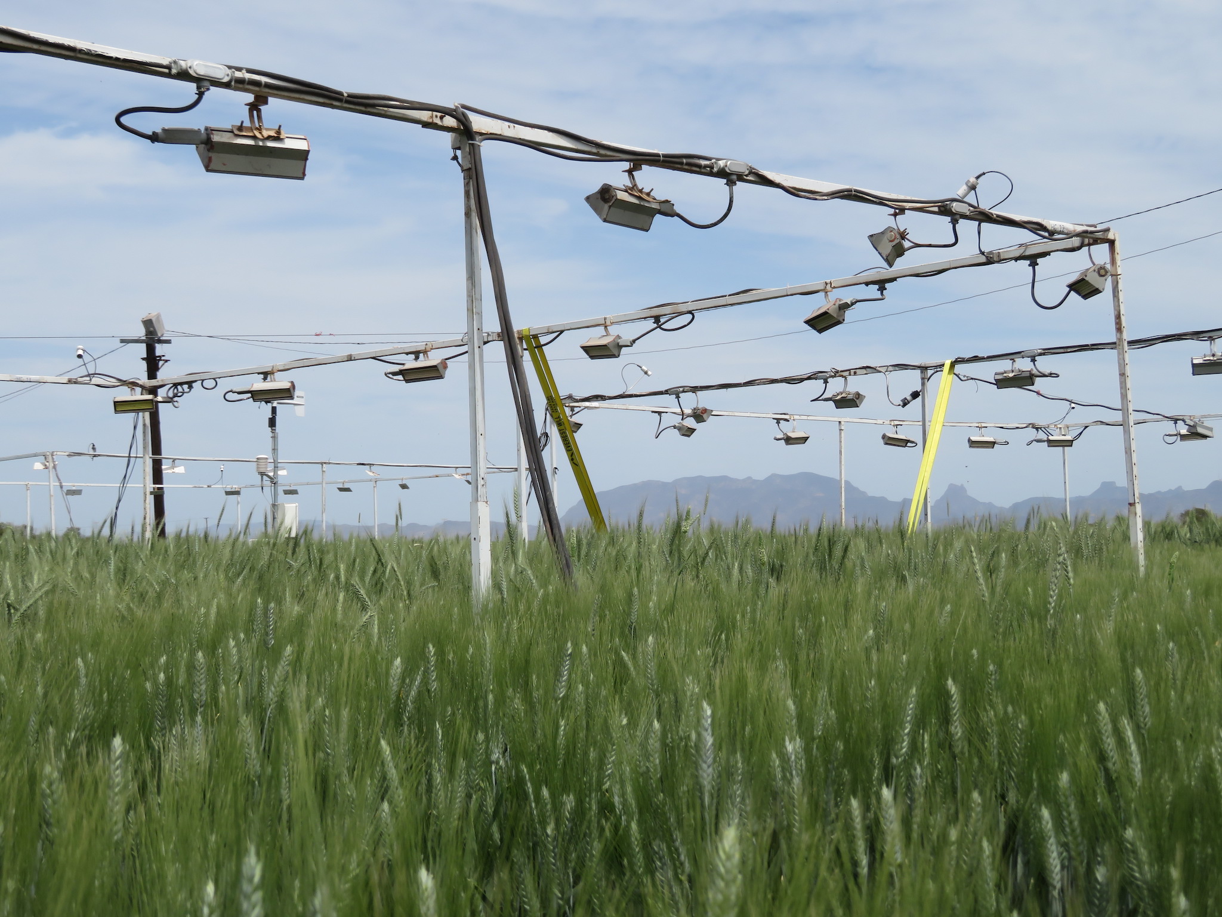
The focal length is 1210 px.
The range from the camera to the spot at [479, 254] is 3.25 m.
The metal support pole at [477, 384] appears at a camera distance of 3.19 m.
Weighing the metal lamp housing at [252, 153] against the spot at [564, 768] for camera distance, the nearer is the spot at [564, 768].
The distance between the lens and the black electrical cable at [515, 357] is 3.18 m.
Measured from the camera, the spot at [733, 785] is 1.54 m away.
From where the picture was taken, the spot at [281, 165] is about 3.18 m away.
